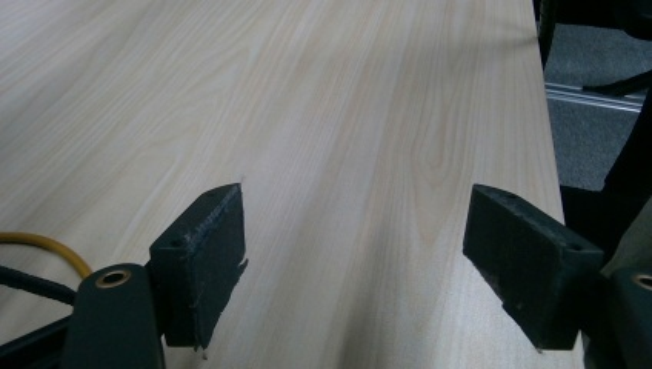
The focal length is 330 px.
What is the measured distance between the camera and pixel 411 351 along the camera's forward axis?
0.144m

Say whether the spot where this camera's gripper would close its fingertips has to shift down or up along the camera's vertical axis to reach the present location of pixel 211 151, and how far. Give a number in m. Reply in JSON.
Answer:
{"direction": "up", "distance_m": 0.029}

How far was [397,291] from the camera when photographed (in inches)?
6.27

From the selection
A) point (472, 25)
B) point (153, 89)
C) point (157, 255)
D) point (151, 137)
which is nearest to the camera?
point (157, 255)

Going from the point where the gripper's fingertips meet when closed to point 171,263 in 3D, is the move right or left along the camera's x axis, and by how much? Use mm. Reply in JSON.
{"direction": "left", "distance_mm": 42}

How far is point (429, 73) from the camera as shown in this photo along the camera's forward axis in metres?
0.257

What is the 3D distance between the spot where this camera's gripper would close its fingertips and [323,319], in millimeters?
68

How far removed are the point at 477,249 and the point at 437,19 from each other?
272 millimetres

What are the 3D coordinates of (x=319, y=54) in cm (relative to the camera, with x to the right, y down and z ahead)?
(-0.6, -10.8, 27.5)

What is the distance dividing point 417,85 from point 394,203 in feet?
0.357

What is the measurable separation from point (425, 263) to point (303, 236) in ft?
0.209

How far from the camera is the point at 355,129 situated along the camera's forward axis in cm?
22.3

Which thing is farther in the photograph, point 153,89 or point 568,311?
point 153,89

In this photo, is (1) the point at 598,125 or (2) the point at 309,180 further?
(1) the point at 598,125

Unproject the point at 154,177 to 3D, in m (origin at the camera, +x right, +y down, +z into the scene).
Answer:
(-0.106, -0.004, 0.204)

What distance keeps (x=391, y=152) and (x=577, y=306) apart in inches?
5.84

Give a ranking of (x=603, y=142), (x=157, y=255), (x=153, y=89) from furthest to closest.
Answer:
(x=603, y=142) > (x=153, y=89) > (x=157, y=255)

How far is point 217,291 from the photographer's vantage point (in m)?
0.083

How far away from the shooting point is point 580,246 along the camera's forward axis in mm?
68

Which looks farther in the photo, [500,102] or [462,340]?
[500,102]

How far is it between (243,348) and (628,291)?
0.136 m

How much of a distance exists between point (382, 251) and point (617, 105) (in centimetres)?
144.3

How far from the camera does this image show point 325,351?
14.5 centimetres

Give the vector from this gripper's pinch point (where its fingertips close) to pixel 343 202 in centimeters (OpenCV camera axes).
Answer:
(0.0, 0.2, 7.7)

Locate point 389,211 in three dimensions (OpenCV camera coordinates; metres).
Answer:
(0.035, 0.015, 0.186)

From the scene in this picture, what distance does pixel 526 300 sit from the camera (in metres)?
0.078

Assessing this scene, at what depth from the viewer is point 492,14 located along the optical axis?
306mm
